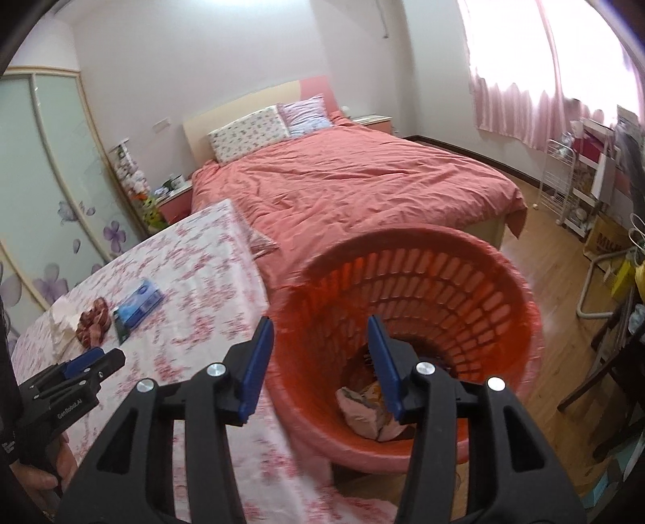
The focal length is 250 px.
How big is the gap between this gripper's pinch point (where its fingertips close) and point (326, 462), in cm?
15.3

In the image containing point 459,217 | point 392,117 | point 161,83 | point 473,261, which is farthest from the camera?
point 392,117

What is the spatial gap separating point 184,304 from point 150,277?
14.4cm

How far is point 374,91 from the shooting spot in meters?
2.299

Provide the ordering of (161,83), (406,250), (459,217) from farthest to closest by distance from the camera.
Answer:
(161,83) > (459,217) > (406,250)

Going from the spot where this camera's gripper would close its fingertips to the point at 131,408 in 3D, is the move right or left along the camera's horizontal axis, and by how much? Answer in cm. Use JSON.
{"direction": "left", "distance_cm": 5.9}

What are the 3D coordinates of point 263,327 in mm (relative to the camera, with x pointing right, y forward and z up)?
(-26, 105, -28)

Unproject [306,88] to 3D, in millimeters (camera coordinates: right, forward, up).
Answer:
(-140, 2007, 1732)

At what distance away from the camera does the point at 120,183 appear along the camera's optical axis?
1.793 meters

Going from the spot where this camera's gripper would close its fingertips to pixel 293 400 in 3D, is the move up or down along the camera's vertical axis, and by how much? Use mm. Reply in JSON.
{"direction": "down", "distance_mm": 76}

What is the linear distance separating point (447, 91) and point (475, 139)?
2.011 feet

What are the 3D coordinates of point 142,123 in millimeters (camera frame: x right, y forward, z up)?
(-1728, 1639, 1351)

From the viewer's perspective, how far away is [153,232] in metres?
2.087

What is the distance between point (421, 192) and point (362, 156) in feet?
1.956

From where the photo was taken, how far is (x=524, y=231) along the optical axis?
1.199 m

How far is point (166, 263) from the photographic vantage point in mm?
371

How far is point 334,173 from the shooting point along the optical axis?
1.158 m

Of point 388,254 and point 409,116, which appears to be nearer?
point 388,254

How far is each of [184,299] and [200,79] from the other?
96.34 inches

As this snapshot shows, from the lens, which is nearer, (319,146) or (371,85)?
(319,146)

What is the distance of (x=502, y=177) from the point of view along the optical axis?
2.738 feet

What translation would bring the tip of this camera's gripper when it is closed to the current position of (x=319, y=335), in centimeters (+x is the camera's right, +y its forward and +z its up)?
(-0.3, 19.7, -6.2)

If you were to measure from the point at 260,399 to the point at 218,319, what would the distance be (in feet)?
0.355

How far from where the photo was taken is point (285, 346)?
23.9 cm

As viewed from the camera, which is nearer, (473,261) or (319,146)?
(473,261)

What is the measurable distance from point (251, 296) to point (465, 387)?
262 millimetres

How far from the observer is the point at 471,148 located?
6.851 ft
